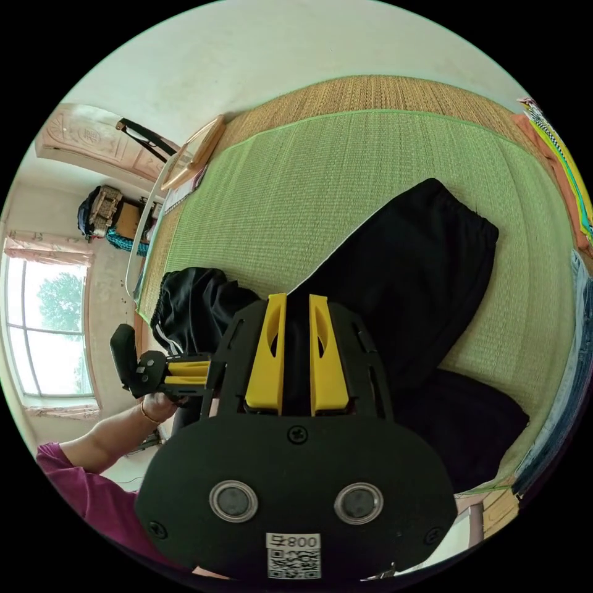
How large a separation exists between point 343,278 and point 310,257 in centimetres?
7.3

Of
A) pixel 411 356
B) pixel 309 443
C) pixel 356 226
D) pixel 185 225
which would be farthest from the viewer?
pixel 185 225

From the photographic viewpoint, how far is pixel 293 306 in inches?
9.49

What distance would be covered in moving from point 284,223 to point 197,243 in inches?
12.21

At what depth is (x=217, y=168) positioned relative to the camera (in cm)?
45.6

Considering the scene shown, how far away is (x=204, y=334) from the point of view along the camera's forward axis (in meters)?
0.35

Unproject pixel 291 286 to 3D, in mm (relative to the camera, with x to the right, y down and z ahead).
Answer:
(-14, -25, 286)

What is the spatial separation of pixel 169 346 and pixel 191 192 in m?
0.56

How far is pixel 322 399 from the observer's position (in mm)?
61

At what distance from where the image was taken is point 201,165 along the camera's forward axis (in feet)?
1.58

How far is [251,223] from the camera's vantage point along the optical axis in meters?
0.35

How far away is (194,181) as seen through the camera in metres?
0.49

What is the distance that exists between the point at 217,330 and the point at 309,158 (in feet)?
1.35

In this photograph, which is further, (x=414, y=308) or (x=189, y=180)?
(x=189, y=180)

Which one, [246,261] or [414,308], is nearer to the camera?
[414,308]

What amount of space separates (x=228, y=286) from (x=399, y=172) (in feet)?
1.16

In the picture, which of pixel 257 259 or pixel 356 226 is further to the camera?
pixel 257 259

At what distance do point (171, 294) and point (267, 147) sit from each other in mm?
483

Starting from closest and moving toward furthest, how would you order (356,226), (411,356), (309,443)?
(309,443) → (411,356) → (356,226)

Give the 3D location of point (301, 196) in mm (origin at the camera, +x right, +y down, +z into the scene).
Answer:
(2, -199, 294)

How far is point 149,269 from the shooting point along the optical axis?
25.88 inches

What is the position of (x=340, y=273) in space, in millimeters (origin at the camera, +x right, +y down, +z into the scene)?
(56, -39, 233)

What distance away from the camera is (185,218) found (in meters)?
0.52
